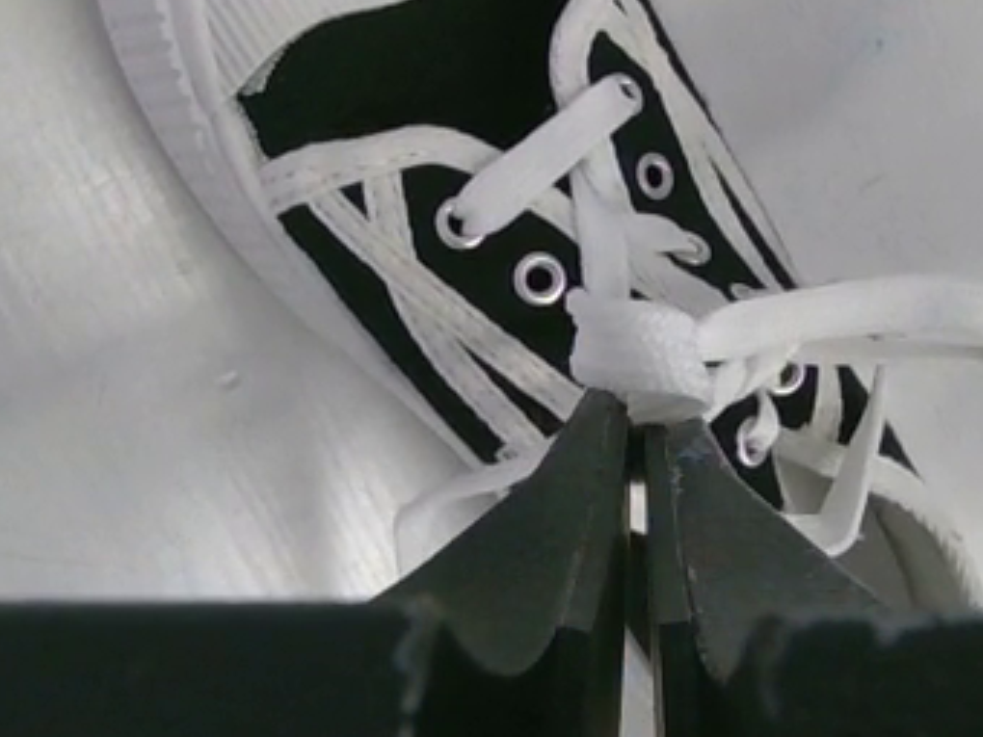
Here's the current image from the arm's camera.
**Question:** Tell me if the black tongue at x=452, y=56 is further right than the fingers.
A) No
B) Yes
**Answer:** A

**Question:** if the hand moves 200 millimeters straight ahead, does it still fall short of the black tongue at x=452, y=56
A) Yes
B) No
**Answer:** B

